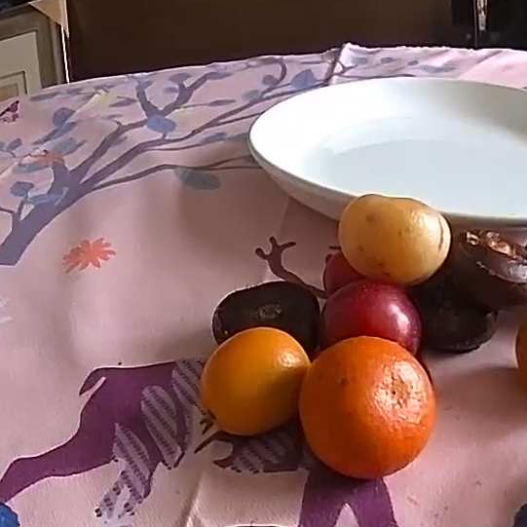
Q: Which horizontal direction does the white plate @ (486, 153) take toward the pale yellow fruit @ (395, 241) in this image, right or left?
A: left
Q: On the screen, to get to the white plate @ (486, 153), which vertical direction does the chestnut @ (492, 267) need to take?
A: up
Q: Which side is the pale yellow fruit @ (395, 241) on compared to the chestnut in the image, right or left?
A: left
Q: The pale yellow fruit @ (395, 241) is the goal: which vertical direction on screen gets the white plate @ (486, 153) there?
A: down
